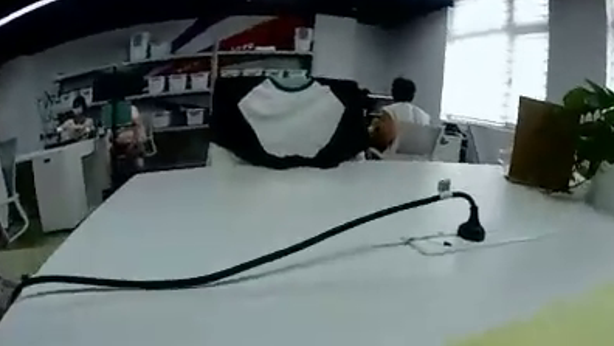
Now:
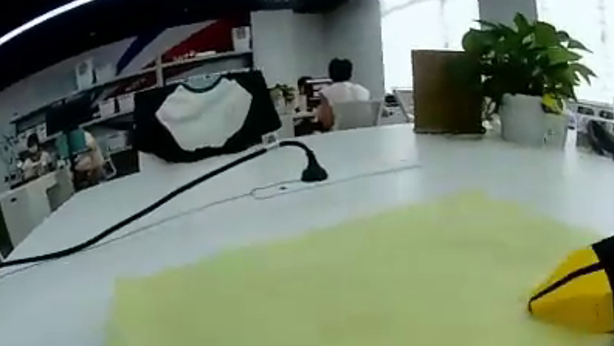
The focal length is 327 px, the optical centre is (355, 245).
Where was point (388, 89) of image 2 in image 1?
[443, 115]
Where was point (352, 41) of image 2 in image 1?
[415, 61]
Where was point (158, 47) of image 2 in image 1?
[217, 33]
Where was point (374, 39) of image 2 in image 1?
[437, 64]
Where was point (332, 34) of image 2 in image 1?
[395, 51]
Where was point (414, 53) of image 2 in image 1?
[521, 100]
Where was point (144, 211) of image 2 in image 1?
[292, 248]
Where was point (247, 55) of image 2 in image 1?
[306, 57]
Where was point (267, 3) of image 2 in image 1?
[334, 9]
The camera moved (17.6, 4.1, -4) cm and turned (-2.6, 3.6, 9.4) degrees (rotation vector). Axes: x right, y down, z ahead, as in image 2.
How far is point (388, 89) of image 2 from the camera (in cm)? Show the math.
Same point in image 1: (443, 115)
Lens distortion: too large to triangulate
Depth ≈ 397.5 cm
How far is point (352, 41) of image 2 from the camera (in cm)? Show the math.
Same point in image 1: (415, 61)
Lens distortion: too large to triangulate
Depth ≈ 428.7 cm
